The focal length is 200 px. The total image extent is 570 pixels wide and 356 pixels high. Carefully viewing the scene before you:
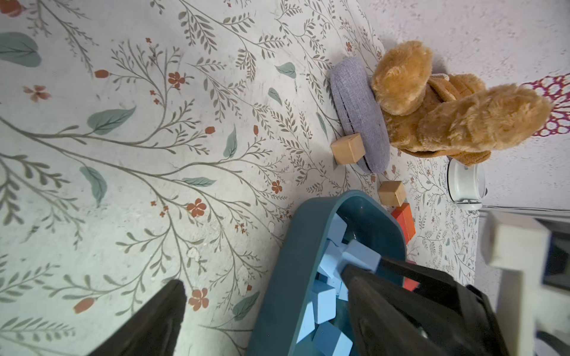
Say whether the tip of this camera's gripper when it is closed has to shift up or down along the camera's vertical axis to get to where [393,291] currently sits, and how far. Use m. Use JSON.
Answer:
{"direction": "down", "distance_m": 0.043}

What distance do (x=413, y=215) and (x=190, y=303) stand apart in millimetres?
401

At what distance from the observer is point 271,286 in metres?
0.199

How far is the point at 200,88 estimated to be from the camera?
18.2cm

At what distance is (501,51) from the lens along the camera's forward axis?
34.1cm

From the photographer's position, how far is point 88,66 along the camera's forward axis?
0.142 m

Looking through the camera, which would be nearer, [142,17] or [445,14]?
[142,17]

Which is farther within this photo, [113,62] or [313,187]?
[313,187]

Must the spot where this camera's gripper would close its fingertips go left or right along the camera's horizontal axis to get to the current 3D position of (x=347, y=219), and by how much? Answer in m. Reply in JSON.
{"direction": "right", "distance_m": 0.104}

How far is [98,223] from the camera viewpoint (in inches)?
5.56

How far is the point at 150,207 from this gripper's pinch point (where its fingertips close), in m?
0.117

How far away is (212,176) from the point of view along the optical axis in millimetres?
186

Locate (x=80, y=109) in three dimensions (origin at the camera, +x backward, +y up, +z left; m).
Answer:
(-0.138, 0.043, 0.132)

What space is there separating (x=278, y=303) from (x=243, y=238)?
63 millimetres

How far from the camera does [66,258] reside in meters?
0.132

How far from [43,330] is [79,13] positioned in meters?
0.200

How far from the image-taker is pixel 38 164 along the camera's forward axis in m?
0.127

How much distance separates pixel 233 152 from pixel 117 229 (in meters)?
0.108

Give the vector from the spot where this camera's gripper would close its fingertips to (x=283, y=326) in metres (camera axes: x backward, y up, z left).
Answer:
(-0.067, -0.064, -0.010)

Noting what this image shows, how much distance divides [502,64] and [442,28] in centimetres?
13.2

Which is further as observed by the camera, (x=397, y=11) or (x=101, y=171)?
(x=397, y=11)

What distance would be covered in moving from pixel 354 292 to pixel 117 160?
0.570ft

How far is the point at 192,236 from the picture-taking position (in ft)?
0.571

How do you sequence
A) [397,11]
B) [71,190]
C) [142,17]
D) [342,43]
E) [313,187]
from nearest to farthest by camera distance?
1. [71,190]
2. [142,17]
3. [313,187]
4. [342,43]
5. [397,11]

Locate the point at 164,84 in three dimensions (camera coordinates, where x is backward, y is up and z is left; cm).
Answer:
(-16.7, 7.2, 9.0)

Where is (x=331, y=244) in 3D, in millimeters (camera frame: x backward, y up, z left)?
(-222, -71, -67)

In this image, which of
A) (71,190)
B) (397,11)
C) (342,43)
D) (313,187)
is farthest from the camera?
(397,11)
